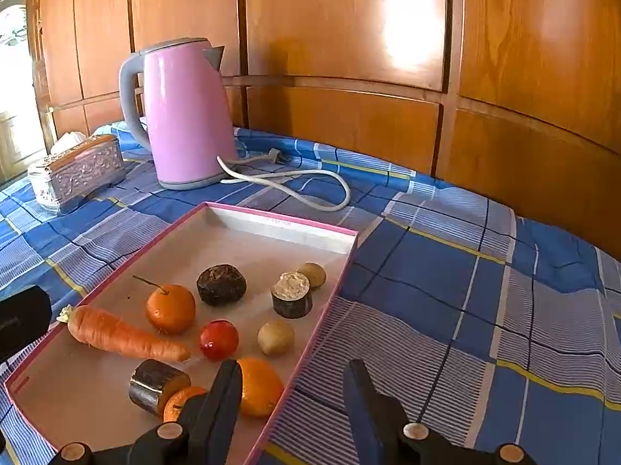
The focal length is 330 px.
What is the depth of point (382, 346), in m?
0.25
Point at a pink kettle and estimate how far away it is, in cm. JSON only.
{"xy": [189, 126], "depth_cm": 44.6}
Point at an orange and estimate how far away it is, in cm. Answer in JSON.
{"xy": [261, 384], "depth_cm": 19.1}
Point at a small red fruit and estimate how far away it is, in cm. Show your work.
Position in the image: (219, 337)
Opposite edges: (200, 340), (238, 340)
Span in pixels = 238 - 200 = 38 px
Actual span ≈ 2.8 cm
Depth = focal length × actual span / span in pixels = 330 × 2.8 / 38 = 24.3 cm
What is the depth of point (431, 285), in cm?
31.6
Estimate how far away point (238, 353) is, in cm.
24.5
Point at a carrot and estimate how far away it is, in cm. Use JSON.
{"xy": [97, 328], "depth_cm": 21.4}
